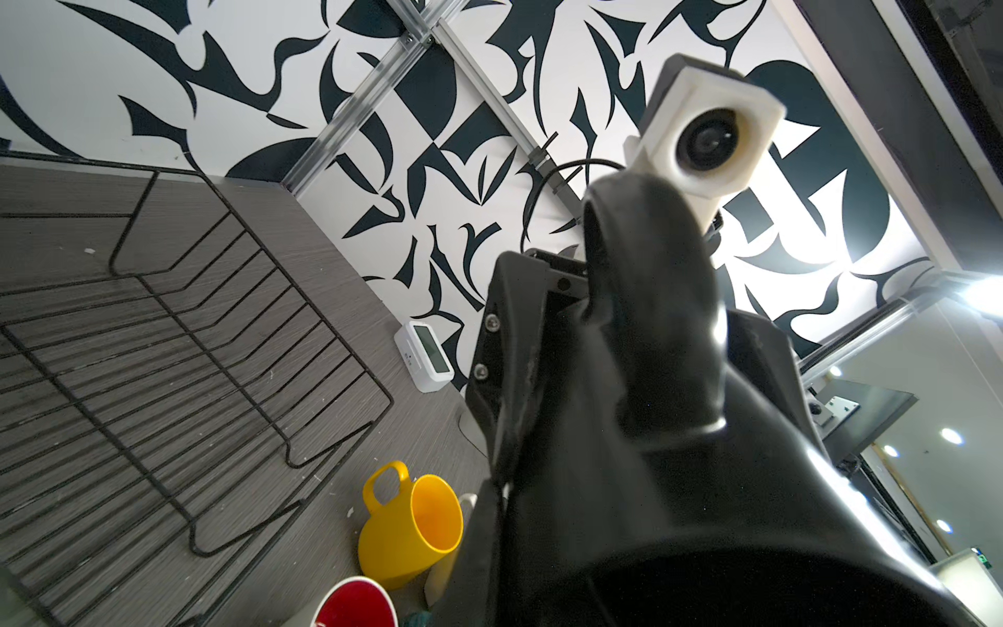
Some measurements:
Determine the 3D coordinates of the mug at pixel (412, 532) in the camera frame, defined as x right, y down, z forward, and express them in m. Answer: (-0.107, 0.229, 0.368)
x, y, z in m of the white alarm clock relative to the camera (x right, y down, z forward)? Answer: (-0.197, 0.076, 0.704)
